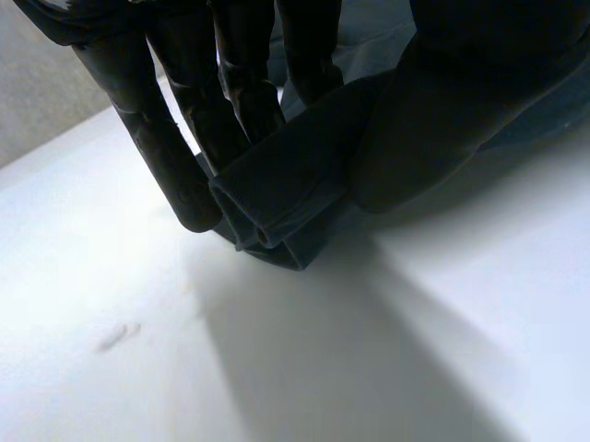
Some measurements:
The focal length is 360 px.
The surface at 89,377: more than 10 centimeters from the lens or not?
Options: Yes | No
Yes
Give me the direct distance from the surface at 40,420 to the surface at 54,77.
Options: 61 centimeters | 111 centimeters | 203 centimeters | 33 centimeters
61 centimeters
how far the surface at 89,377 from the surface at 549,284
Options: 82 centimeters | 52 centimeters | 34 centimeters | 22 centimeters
22 centimeters
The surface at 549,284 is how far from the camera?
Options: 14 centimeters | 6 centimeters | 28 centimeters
14 centimeters
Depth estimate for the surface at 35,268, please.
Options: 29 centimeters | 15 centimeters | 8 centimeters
29 centimeters
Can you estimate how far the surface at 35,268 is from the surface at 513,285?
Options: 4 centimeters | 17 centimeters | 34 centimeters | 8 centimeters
34 centimeters
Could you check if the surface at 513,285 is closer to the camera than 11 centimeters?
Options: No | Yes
No
